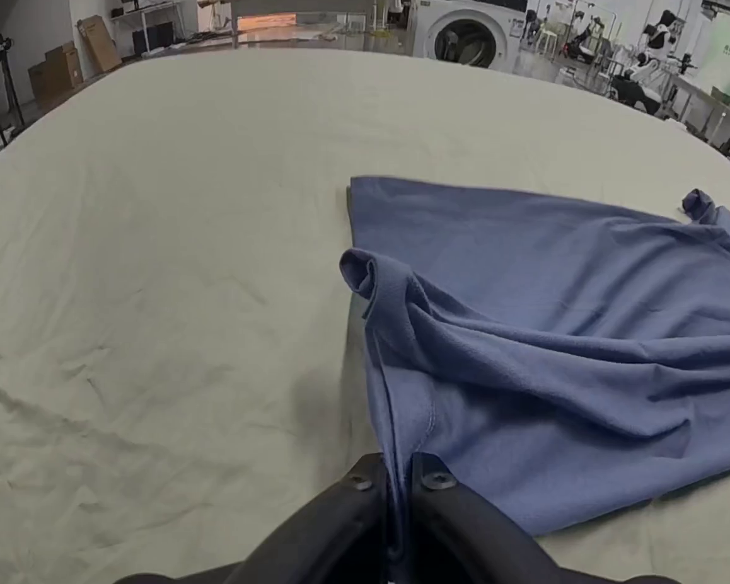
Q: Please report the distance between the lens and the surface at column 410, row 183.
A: approx. 315 mm
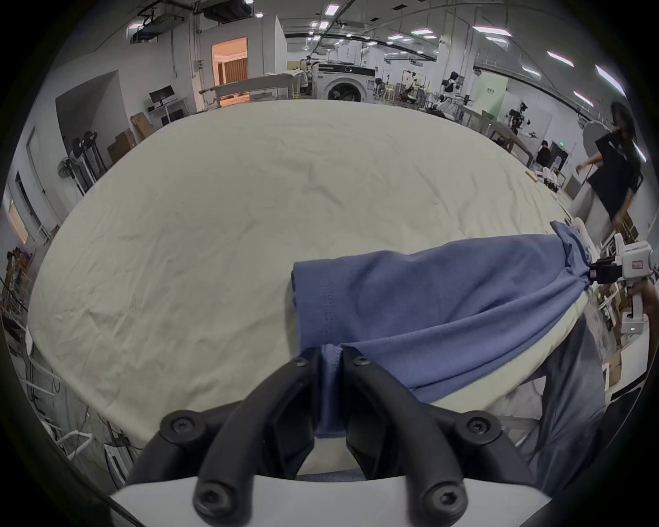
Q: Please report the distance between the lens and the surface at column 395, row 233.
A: approx. 189 mm
